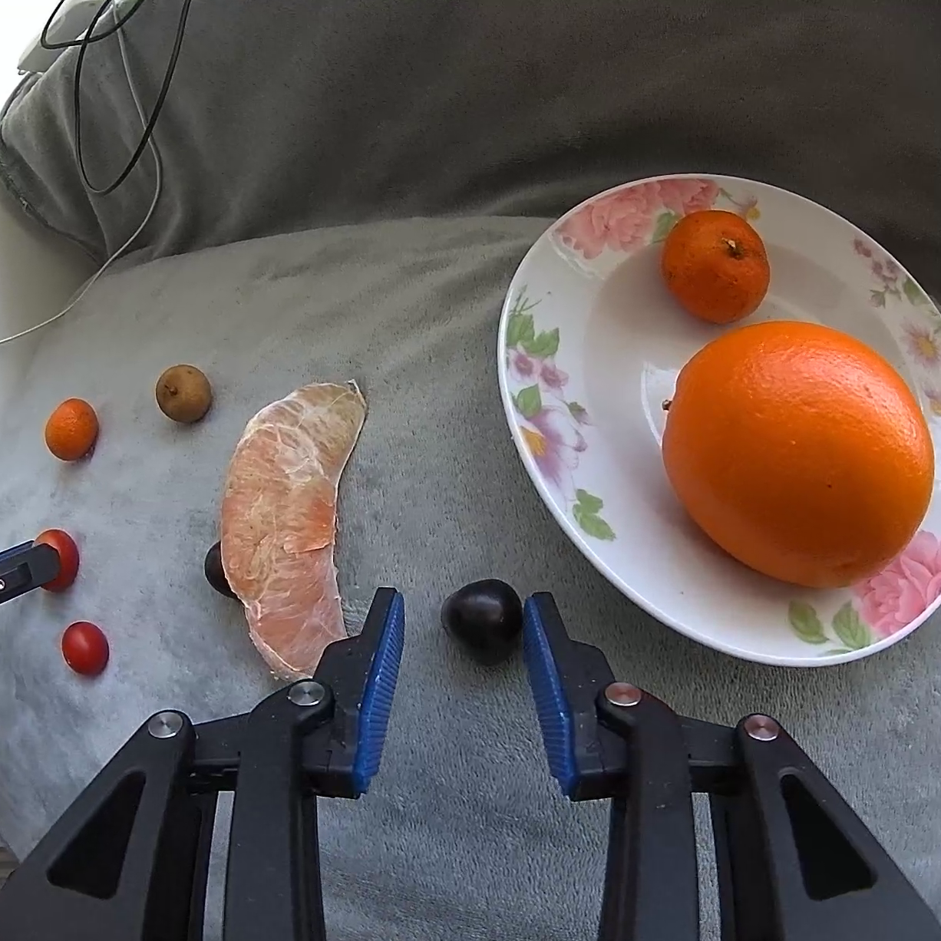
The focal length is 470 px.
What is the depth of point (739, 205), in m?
0.142
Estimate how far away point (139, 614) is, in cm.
16.9
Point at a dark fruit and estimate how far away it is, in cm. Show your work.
Position in the image: (483, 615)
Endpoints: (462, 644), (513, 589)
Size in pixels = √((513 - 462)² + (644 - 589)²) = 75 px
Real size ≈ 2.0 cm
Distance = focal length · real size / size in pixels = 470 · 2.0 / 75 = 12.5 cm
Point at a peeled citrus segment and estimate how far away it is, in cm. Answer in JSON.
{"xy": [291, 455], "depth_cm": 14.6}
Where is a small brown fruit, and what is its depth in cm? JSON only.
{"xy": [184, 393], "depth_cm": 18.3}
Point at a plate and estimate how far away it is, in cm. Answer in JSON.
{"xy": [593, 338], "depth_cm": 14.7}
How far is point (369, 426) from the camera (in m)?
0.172
